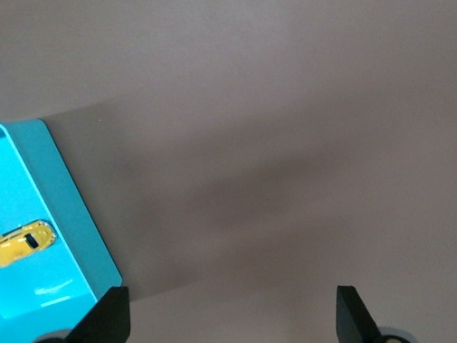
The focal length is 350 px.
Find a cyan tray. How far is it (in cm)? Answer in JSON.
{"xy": [77, 214], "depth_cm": 52.4}
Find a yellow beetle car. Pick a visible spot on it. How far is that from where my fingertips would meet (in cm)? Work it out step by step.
Where the fingertips would meet: pixel (234, 292), depth ~ 16.4 cm
Yellow beetle car: pixel (20, 244), depth ~ 53.4 cm
Forward = object depth - fingertip depth = 53.4 - 16.4 = 37.0 cm
Right of the fingertips ~ -35.2 cm
Down from the fingertips ~ 6.9 cm
Straight-line distance = sqrt(forward**2 + right**2 + down**2) = sqrt(37.0**2 + (-35.2)**2 + 6.9**2) = 51.5 cm
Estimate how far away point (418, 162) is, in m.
0.571
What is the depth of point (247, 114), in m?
0.533
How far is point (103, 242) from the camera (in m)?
0.578
